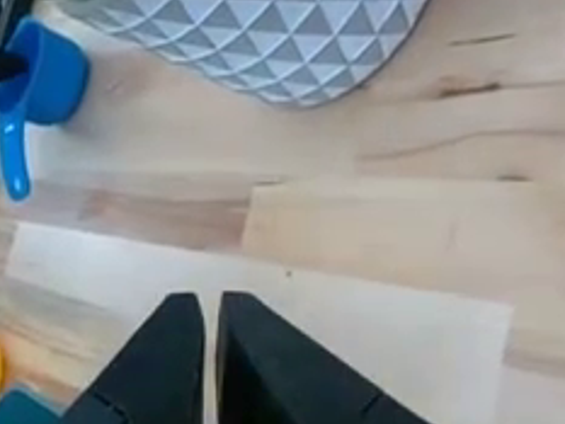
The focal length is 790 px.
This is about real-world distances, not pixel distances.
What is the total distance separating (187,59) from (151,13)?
39 millimetres

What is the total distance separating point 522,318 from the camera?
288mm

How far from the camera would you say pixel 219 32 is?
1.053 ft

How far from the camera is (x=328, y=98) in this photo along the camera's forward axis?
1.229ft

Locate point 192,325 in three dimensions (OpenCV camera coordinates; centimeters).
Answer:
(-1.1, 1.3, 9.3)

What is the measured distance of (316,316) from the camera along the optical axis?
13.88 inches

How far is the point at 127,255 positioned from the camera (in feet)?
1.553

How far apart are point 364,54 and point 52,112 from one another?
0.301m

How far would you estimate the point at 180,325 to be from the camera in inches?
3.63

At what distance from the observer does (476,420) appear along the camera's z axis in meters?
0.288

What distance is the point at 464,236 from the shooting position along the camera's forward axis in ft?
1.024

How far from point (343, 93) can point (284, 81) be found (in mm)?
30

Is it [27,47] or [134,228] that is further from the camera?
[27,47]

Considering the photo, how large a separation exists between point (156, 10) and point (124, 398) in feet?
0.836

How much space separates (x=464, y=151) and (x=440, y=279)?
0.051 meters

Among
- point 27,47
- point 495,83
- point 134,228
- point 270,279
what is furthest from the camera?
point 27,47

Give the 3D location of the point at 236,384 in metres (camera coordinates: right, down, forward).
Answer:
(-0.006, 0.019, 0.089)

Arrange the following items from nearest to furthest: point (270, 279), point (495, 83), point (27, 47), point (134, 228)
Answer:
1. point (495, 83)
2. point (270, 279)
3. point (134, 228)
4. point (27, 47)

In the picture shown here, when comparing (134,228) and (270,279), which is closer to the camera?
(270,279)

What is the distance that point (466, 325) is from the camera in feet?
0.988

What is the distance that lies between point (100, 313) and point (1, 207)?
213 millimetres

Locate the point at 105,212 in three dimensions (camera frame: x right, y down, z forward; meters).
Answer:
(-0.117, 0.000, 0.505)
